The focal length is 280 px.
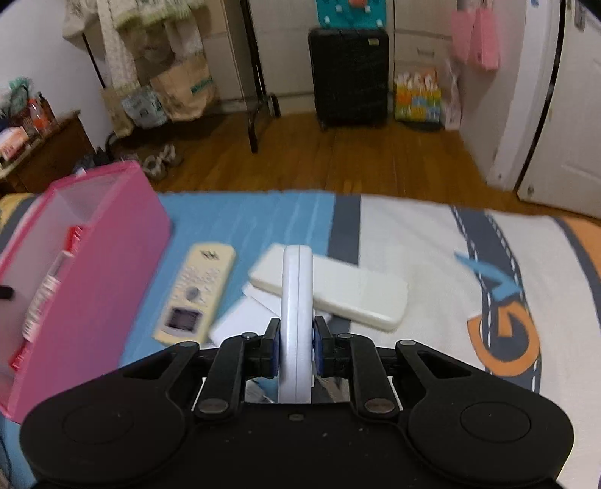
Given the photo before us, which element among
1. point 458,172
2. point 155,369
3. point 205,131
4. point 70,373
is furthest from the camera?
point 205,131

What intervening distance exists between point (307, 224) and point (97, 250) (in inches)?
9.22

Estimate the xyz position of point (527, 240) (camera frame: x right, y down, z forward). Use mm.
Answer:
(295, -11, 281)

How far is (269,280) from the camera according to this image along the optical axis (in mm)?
260

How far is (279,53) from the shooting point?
4.058 ft

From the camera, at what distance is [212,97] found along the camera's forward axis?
4.370 ft

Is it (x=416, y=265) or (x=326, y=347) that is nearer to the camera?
(x=326, y=347)

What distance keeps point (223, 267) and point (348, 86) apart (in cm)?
122.4

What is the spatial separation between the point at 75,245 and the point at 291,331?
0.414 meters

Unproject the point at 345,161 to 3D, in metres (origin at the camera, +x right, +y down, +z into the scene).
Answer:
(0.196, -0.359, 1.178)

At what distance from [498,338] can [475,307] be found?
0.040m

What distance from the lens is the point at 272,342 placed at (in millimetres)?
101

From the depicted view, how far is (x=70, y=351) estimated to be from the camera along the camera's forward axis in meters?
0.172

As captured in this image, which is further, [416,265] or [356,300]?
[416,265]

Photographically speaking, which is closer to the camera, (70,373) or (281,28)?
(70,373)

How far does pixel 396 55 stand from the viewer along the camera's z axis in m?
1.199

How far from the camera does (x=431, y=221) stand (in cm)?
32.1

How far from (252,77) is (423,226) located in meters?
1.650

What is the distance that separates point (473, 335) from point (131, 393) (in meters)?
0.259

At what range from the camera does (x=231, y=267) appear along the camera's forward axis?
306 mm

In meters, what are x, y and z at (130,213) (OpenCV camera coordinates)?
(-0.178, -0.035, 0.257)

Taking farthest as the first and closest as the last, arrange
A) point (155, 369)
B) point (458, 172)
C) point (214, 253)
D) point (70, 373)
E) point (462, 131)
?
point (462, 131) → point (458, 172) → point (214, 253) → point (70, 373) → point (155, 369)

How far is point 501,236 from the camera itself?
29.0 cm
